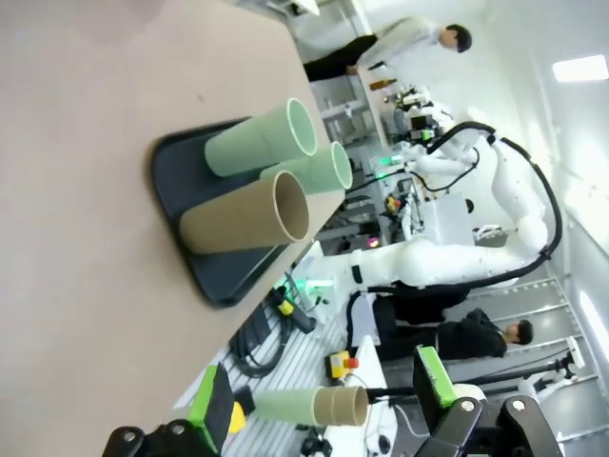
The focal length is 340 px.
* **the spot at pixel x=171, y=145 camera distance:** 0.42 m
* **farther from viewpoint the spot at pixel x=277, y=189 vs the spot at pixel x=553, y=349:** the spot at pixel x=553, y=349
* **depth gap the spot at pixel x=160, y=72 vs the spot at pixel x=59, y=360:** 0.16 m
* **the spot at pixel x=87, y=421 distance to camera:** 0.26 m
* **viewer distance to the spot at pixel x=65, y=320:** 0.27 m
